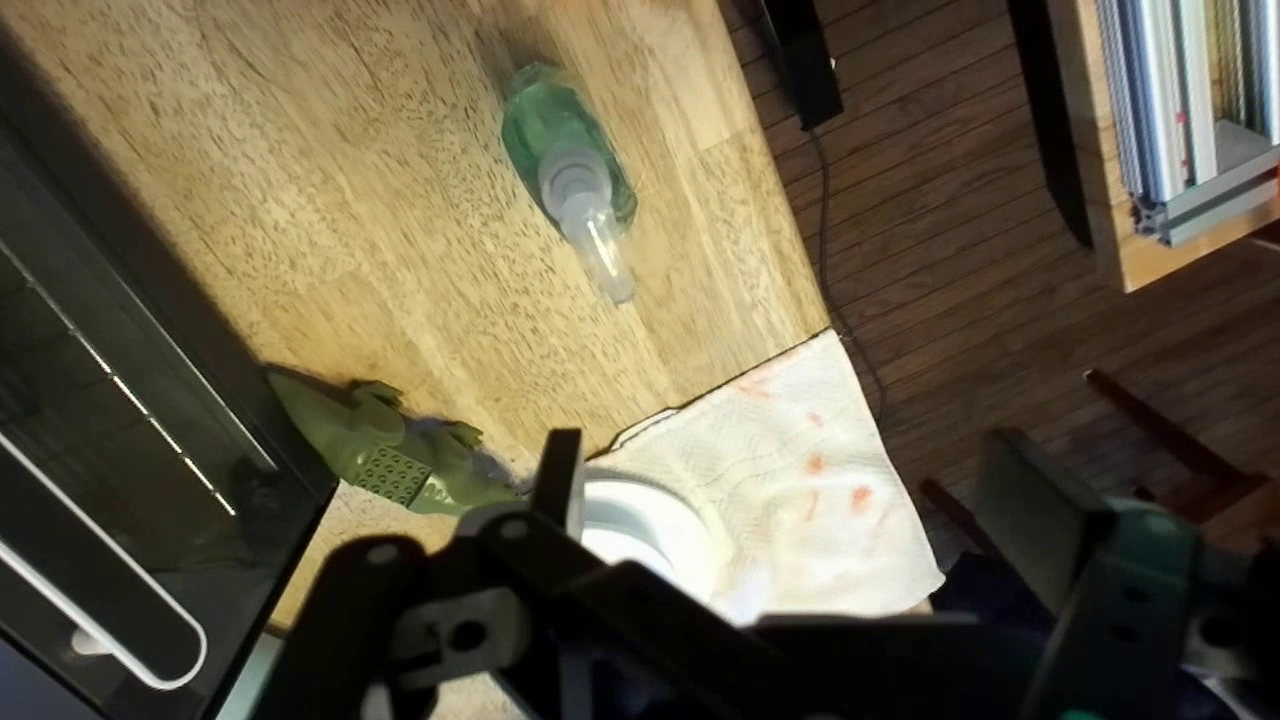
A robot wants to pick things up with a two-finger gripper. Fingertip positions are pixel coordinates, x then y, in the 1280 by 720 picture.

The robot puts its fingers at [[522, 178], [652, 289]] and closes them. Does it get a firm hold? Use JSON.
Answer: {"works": true}

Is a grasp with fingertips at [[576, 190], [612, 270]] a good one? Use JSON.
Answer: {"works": false, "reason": "too_narrow"}

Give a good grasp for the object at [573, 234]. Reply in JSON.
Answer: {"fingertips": [[547, 252], [644, 209]]}

